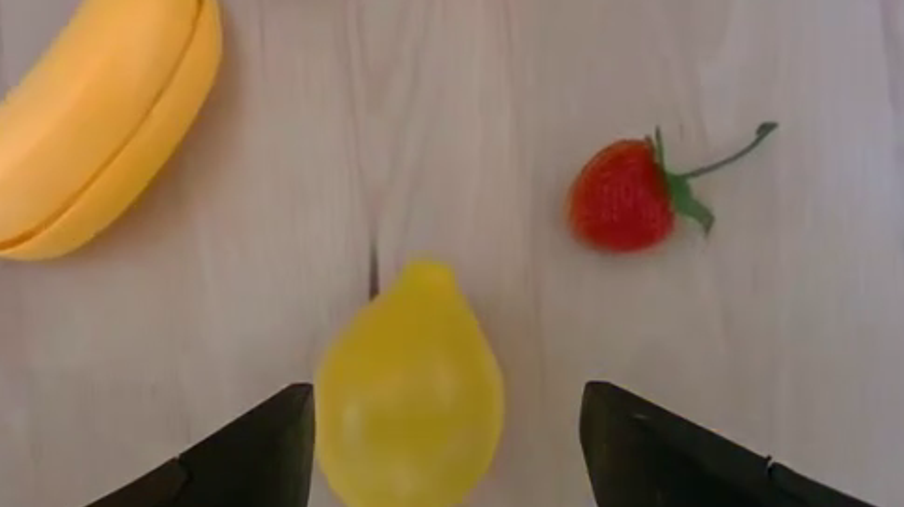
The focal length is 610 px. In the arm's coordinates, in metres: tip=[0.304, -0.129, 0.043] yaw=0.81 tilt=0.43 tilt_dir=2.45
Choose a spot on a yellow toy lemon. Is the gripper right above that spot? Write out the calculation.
Yellow toy lemon: at (407, 399)
Going straight down, the gripper lands at: (431, 409)
Gap right in the image ≈ -0.005 m
Gap up in the image ≈ 0.002 m
Image right, in the arm's axes = (cos(yaw), sin(yaw)) = (cos(0.81), sin(0.81)) = (0.689, 0.724)
Image up, in the arm's axes = (-sin(yaw), cos(yaw)) = (-0.724, 0.689)
Move = gap right × image right + gap up × image up = -0.005 × (0.689, 0.724) + 0.002 × (-0.724, 0.689) = (-0.005, -0.002) m
New position = tip + move = (0.304, -0.129) + (-0.005, -0.002) = (0.299, -0.131) m
Length of the move = √((-0.005)² + (-0.002)²) = 0.005 m
Lined up (within 0.02 m)? 0.005 < 0.02, so yes
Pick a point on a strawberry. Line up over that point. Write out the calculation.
Strawberry: at (625, 194)
Going straight down, the gripper lands at: (431, 409)
Gap right in the image ≈ 0.047 m
Gap up in the image ≈ 0.048 m
Image right, in the arm's axes = (cos(yaw), sin(yaw)) = (cos(0.81), sin(0.81)) = (0.689, 0.724)
Image up, in the arm's axes = (-sin(yaw), cos(yaw)) = (-0.724, 0.689)
Move = gap right × image right + gap up × image up = 0.047 × (0.689, 0.724) + 0.048 × (-0.724, 0.689) = (-0.002, 0.067) m
New position = tip + move = (0.304, -0.129) + (-0.002, 0.067) = (0.302, -0.062) m
Length of the move = √((-0.002)² + 0.067²) = 0.067 m
Lined up before moving (within 0.02 m)? 0.067 ≥ 0.02, so no
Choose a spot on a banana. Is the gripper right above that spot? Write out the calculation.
Banana: at (84, 107)
Going straight down, the gripper lands at: (431, 409)
Gap right in the image ≈ -0.075 m
Gap up in the image ≈ 0.065 m
Image right, in the arm's axes = (cos(yaw), sin(yaw)) = (cos(0.81), sin(0.81)) = (0.689, 0.724)
Image up, in the arm's axes = (-sin(yaw), cos(yaw)) = (-0.724, 0.689)
Move = gap right × image right + gap up × image up = -0.075 × (0.689, 0.724) + 0.065 × (-0.724, 0.689) = (-0.099, -0.010) m
New position = tip + move = (0.304, -0.129) + (-0.099, -0.010) = (0.205, -0.139) m
Length of the move = √((-0.099)² + (-0.010)²) = 0.100 m
Lined up (within 0.02 m)? 0.100 ≥ 0.02, so no
